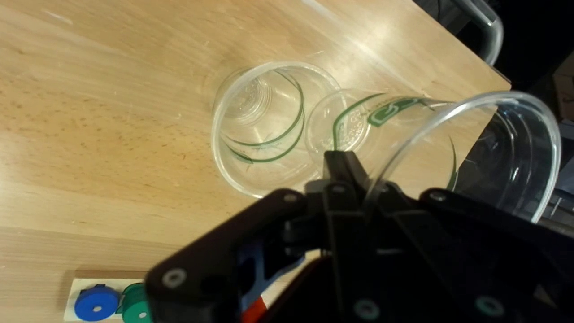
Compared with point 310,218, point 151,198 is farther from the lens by 22.7 cm.
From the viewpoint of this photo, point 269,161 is 35.8 cm away.
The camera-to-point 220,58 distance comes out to 31.6 cm.
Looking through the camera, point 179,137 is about 33.0 cm away.
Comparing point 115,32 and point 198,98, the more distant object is point 198,98.
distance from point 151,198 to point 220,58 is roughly 16.2 cm
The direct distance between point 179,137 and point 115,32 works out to 10.6 cm.
